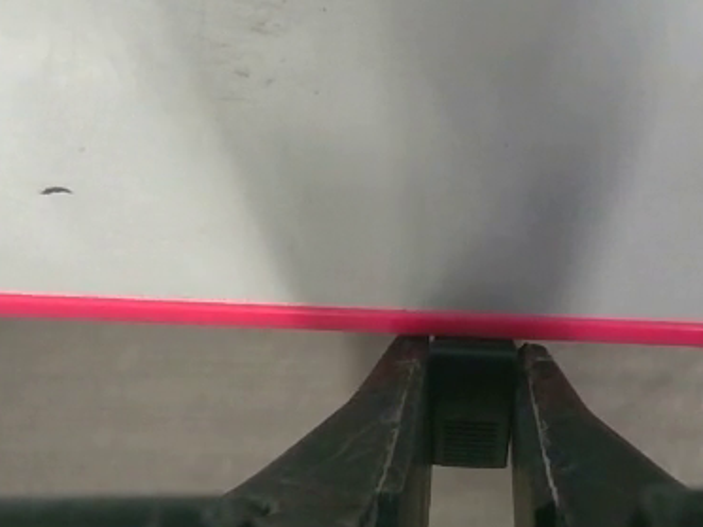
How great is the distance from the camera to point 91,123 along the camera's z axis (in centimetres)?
13.1

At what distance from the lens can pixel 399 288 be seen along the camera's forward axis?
0.445 ft

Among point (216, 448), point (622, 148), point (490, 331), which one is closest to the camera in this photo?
point (622, 148)

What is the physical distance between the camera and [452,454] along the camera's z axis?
135 millimetres

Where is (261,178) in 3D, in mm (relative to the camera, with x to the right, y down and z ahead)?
(-13, -13, 131)

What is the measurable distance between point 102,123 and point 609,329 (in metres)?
0.09

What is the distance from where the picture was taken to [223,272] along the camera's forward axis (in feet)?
0.46

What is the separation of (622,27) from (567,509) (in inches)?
2.66

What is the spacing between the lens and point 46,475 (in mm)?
186

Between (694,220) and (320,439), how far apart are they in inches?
2.67

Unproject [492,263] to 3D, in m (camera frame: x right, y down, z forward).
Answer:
(0.023, 0.000, 0.131)

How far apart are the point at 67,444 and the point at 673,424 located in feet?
0.42

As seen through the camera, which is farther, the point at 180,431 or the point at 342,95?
the point at 180,431

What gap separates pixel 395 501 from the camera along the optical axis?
7.9 cm

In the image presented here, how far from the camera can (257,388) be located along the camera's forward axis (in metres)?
0.17

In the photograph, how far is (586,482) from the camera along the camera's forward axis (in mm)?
80

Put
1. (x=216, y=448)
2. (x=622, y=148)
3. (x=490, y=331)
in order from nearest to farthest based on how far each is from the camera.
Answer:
(x=622, y=148)
(x=490, y=331)
(x=216, y=448)

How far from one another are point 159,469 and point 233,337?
0.112ft

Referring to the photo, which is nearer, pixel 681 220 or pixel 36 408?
pixel 681 220

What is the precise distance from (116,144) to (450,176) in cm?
5.1

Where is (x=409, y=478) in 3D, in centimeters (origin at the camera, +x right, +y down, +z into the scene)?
(0.7, 2.4, 9.2)

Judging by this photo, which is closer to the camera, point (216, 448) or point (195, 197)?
point (195, 197)

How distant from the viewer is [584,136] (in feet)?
0.38
